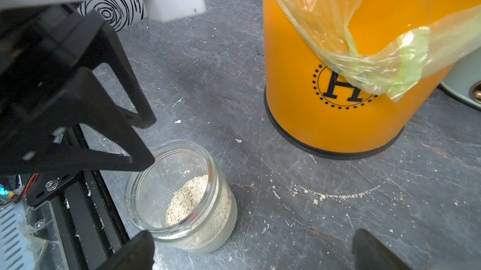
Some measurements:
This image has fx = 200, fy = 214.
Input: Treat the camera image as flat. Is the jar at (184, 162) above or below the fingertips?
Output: In the camera image, the jar at (184, 162) is above the fingertips.
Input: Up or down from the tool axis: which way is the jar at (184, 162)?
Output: Shift down.
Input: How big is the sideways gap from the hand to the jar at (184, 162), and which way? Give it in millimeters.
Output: Roughly 67 millimeters left.
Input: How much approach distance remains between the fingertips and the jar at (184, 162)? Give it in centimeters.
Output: 9.3 centimeters along the approach axis.
